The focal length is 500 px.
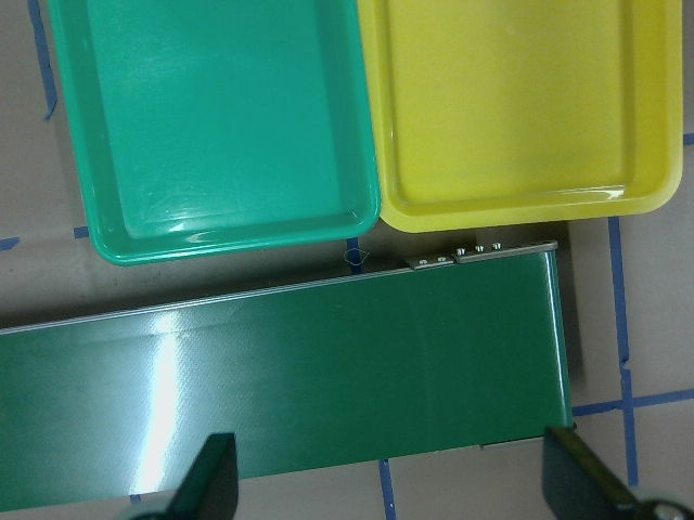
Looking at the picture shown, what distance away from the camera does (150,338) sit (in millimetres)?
396

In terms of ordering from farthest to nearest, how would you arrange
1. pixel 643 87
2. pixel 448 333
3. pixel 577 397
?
pixel 577 397 → pixel 643 87 → pixel 448 333

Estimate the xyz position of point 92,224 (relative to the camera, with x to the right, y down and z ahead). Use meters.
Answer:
(-0.219, -0.030, 0.431)

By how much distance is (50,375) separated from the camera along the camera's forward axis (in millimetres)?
397

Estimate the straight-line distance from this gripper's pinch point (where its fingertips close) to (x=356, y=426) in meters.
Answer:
0.256

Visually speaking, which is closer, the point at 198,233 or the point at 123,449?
the point at 123,449

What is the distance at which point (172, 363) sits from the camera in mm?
399

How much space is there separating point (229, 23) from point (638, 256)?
0.418 metres

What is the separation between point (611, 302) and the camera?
46.5cm

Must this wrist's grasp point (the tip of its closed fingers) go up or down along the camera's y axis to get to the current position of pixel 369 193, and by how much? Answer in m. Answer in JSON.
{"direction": "up", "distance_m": 0.113}

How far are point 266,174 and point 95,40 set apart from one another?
184 mm

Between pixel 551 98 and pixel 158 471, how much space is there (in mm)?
458

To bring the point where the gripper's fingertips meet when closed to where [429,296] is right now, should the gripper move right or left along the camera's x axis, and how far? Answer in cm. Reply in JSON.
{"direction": "right", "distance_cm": 5.1}

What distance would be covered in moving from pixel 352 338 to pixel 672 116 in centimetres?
32.1

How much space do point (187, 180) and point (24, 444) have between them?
0.254 metres

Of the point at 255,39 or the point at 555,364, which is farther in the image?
the point at 255,39

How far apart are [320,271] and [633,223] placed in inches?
11.31

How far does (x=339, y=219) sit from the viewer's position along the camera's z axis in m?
0.442

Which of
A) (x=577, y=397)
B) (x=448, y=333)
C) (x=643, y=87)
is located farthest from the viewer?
(x=577, y=397)

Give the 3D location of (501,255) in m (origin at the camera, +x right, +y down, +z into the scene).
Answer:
(0.118, -0.004, 0.390)

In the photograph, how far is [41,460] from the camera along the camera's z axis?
0.406 metres

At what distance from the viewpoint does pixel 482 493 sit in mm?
489

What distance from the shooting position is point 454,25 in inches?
17.02

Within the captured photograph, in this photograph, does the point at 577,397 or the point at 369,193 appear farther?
the point at 577,397

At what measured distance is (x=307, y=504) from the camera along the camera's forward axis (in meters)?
0.489

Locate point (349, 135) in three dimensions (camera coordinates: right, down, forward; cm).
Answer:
(0.0, -10.6, 43.0)

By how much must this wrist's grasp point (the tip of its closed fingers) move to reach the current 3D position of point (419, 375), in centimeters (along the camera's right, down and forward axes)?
(4.4, 3.4, 24.1)
